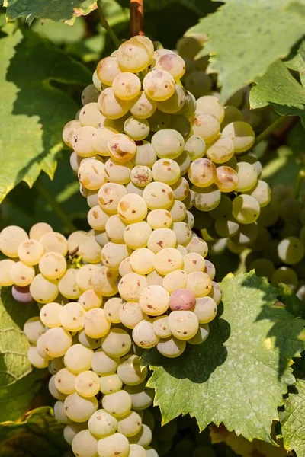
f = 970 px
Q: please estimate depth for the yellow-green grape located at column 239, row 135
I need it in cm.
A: Roughly 43.3 centimetres from the viewpoint.
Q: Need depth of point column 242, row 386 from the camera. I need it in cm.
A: 41.4 centimetres, roughly.
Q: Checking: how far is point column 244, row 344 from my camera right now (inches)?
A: Around 16.6 inches.
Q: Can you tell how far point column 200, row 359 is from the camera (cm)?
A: That's 42.0 centimetres.
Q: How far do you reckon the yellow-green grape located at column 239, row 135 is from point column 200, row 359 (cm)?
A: Approximately 10.0 centimetres.
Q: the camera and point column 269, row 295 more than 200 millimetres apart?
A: yes
